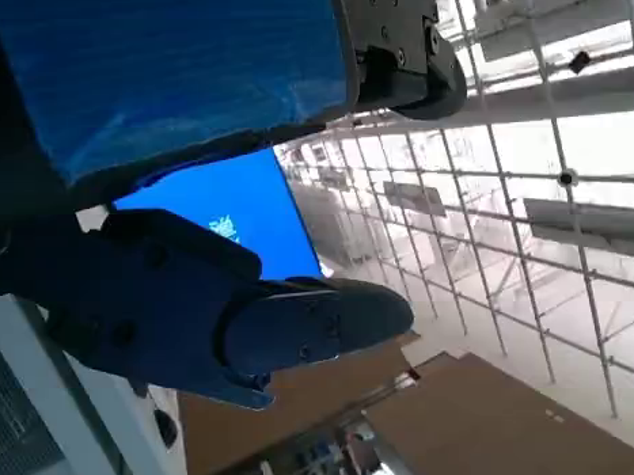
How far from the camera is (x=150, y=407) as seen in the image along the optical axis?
1.16 meters

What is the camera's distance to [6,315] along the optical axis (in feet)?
2.98

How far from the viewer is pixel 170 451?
1145 millimetres

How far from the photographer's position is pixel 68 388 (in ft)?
3.12

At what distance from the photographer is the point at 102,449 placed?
0.98m

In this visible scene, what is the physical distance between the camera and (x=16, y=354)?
0.92 metres

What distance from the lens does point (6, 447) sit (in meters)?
1.20

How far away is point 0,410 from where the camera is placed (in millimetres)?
1195
